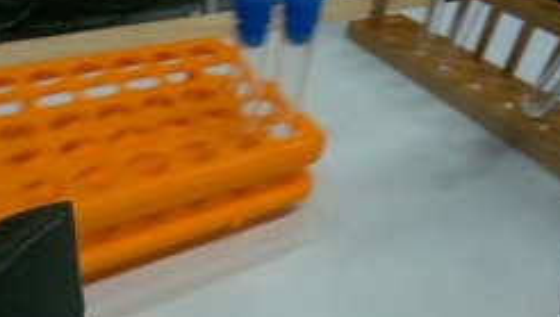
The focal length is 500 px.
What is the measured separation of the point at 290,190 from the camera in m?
0.253

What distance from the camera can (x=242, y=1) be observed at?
7.53 inches

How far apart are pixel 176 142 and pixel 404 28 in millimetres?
303

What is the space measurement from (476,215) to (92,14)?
1.948 metres

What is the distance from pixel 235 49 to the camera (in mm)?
312

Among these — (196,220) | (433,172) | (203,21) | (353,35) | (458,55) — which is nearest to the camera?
(196,220)

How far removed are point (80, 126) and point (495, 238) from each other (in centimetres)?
22.5

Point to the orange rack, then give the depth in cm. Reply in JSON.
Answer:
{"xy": [21, 144], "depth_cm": 21.5}

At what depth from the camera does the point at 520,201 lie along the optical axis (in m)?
0.301

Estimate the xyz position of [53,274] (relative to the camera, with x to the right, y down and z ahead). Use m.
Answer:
(-0.035, 0.018, 0.075)

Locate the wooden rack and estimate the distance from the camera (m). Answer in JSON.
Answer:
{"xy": [499, 76], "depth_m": 0.405}

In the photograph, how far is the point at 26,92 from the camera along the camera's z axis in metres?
0.248

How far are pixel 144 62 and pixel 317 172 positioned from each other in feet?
0.391

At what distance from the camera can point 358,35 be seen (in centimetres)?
45.6

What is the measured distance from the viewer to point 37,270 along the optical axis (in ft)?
0.235

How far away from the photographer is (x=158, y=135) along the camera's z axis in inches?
9.19

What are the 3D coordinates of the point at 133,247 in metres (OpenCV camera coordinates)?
(-0.064, 0.039, 0.213)

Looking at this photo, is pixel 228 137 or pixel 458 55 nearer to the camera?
pixel 228 137

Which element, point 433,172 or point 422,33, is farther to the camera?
point 422,33
